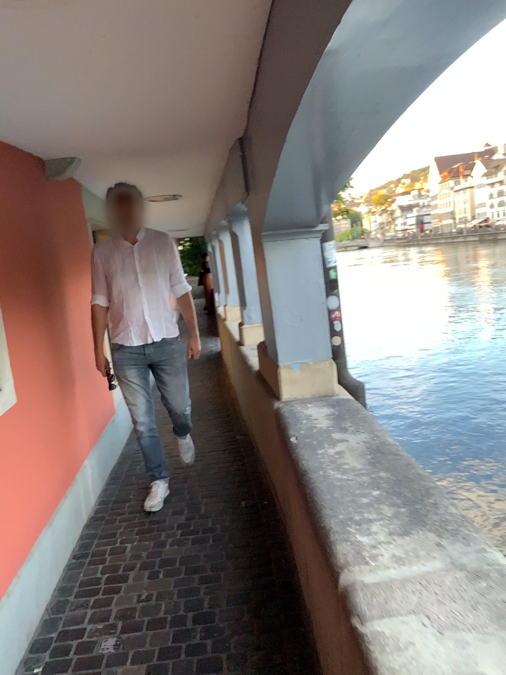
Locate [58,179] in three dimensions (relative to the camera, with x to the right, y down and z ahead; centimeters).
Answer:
(-120, -93, 347)

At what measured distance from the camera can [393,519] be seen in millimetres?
1563

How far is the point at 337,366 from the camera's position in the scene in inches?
121

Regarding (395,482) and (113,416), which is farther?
(113,416)

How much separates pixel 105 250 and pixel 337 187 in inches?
72.1

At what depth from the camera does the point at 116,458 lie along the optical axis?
4215mm

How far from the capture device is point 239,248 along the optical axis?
14.8 ft

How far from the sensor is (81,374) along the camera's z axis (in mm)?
3598

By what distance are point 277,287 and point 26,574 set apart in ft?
5.70

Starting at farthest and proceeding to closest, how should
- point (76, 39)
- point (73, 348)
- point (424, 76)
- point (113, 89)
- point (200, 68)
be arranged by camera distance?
1. point (73, 348)
2. point (113, 89)
3. point (200, 68)
4. point (76, 39)
5. point (424, 76)

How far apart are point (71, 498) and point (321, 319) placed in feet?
5.37

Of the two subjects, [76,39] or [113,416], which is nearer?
[76,39]

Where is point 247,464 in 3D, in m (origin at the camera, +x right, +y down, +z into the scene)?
(-0.03, 0.93, 3.91)

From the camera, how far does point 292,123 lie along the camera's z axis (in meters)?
1.45

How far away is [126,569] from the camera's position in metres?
2.69

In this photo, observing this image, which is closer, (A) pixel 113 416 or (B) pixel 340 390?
(B) pixel 340 390

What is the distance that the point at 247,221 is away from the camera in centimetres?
270

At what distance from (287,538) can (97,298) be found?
6.74 feet

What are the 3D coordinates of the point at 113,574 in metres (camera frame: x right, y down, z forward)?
(-0.65, 1.16, 2.65)

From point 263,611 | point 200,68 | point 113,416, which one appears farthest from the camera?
point 113,416

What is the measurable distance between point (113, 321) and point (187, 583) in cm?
166

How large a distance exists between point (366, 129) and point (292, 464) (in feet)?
4.00

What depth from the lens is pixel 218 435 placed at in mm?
4613
